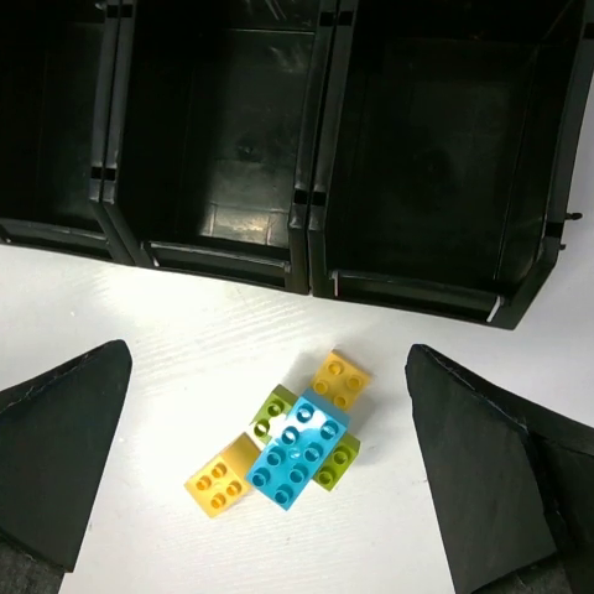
What's the actual width across the cyan lego at pixel (296, 452) in millimetres? No need to be exact. Spell it out.

thirty-one millimetres

Report the longest visible dimension of the cyan lego at pixel (296, 452). (Unit: millimetres) No need to be exact. Spell it out.

sixty-six millimetres

Please compare the yellow brick at pixel (219, 483) and the green brick at pixel (349, 446) and say which is nearer to the camera.

the green brick

Distance of the cyan lego at pixel (296, 452) from the lens in millimetres? No need to be exact. Spell it out.

two hundred seventy-six millimetres

